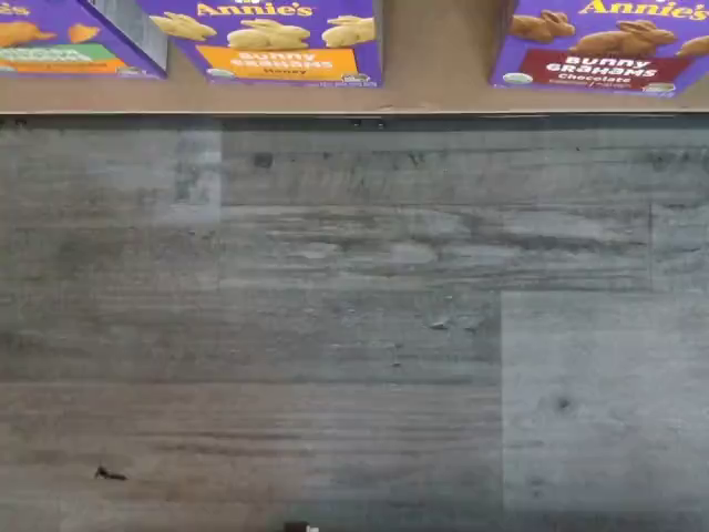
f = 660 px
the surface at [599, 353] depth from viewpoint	22 in.
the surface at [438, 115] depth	21 in.
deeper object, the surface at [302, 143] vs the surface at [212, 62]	The surface at [302, 143].
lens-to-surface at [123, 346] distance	24 in.
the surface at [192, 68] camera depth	21 in.
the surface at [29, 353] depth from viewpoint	24 in.
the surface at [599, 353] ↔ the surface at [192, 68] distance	16 in.
